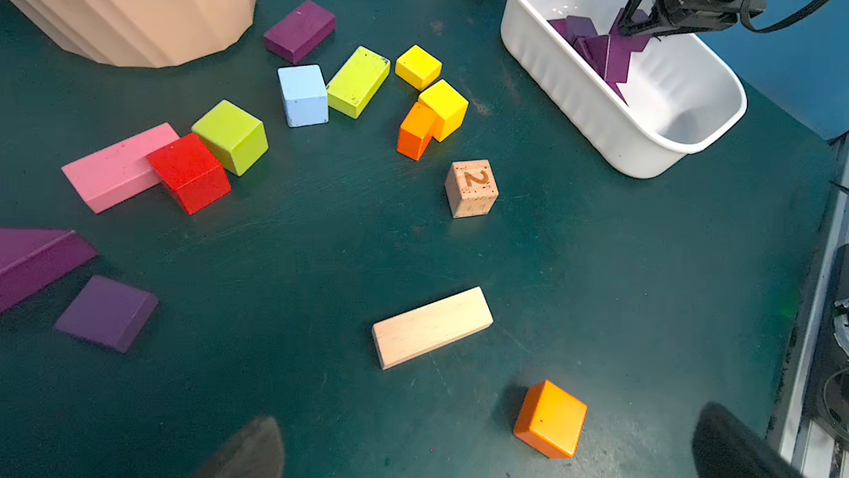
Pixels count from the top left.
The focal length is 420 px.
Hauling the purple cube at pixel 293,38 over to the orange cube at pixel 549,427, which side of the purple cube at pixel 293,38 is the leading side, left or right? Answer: Right
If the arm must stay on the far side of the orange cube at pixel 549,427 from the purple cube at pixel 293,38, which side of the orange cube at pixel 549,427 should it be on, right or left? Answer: Right
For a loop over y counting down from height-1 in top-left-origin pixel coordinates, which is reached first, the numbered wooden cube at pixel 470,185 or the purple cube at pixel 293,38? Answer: The numbered wooden cube
